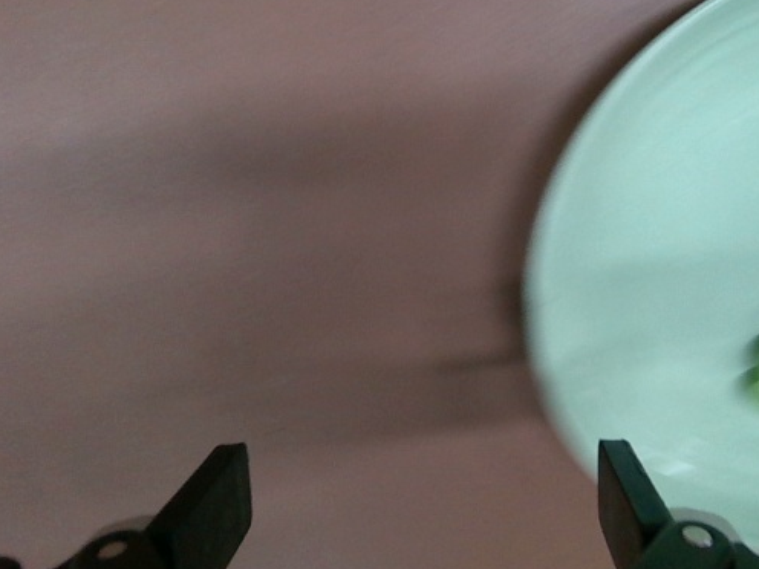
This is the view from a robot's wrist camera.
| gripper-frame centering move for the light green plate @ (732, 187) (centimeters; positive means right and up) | [10, 7] |
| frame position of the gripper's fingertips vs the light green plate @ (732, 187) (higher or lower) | lower |
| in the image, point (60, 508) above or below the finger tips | below |
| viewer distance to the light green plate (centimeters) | 19 |
